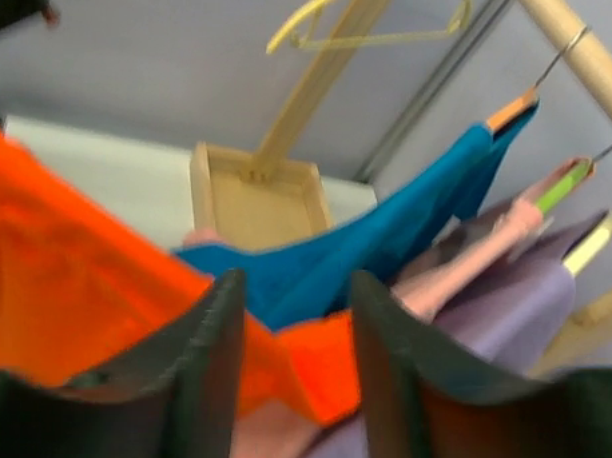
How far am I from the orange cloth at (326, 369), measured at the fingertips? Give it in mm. approx. 183 mm
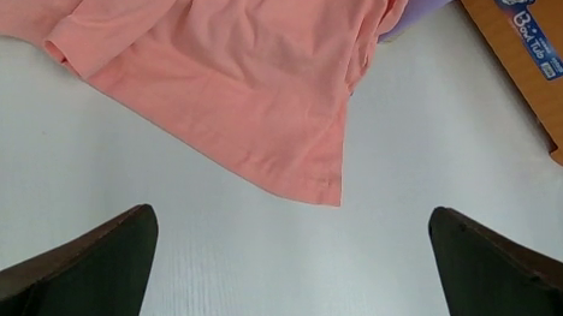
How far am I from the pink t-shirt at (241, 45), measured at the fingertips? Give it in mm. approx. 285 mm
